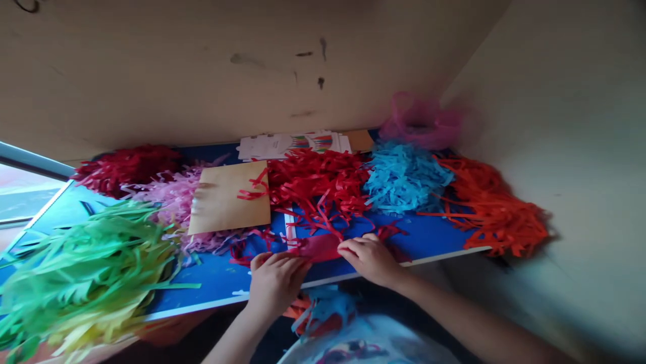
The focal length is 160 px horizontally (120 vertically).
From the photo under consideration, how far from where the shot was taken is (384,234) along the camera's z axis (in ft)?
1.208

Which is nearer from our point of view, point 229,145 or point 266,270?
point 266,270

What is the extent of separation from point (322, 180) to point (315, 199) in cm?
7.2

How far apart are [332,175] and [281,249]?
0.881ft

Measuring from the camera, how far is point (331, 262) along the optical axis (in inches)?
15.91

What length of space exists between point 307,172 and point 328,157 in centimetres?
8.0

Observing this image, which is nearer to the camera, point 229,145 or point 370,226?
point 370,226

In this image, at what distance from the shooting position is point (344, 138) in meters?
0.570

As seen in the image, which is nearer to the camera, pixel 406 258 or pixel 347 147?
pixel 406 258

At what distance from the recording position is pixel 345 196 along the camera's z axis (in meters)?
0.408

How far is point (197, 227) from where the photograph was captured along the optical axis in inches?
13.42

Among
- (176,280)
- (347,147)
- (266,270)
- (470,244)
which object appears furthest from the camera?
(347,147)

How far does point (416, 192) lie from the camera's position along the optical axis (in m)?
0.375

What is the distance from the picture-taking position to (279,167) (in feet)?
1.464

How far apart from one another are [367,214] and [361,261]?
0.493 feet

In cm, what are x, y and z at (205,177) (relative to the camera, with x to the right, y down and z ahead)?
(-31.6, -1.7, 41.6)

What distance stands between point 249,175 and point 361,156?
1.067ft

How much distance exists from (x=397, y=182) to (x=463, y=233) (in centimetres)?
22.3

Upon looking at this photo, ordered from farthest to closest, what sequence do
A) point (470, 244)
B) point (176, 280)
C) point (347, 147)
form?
point (347, 147), point (470, 244), point (176, 280)

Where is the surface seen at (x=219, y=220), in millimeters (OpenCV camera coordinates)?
(-235, 111, 347)

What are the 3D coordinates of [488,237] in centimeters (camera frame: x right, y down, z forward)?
(37.9, 17.5, 37.4)

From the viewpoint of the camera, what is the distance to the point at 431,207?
415mm

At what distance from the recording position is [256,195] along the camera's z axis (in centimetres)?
39.1
